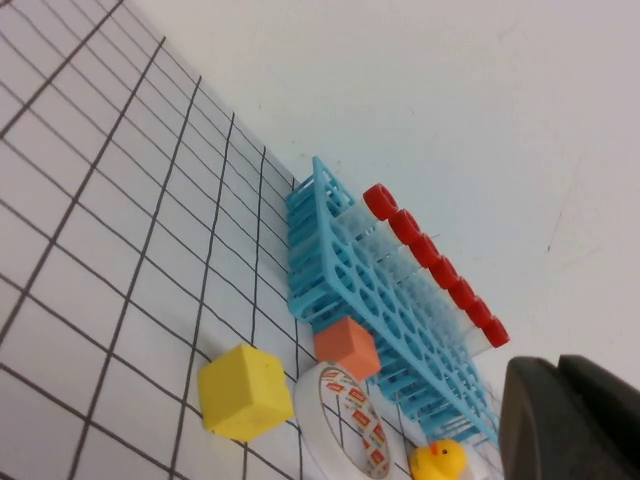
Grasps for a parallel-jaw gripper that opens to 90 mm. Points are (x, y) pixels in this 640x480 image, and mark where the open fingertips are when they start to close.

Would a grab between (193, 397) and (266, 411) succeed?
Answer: Yes

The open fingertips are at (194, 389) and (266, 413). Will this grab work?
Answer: Yes

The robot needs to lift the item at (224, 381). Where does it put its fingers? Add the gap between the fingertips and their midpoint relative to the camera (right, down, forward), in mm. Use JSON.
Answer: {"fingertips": [[227, 338], [230, 476]], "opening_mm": 84, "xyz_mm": [-49, 81, 319]}

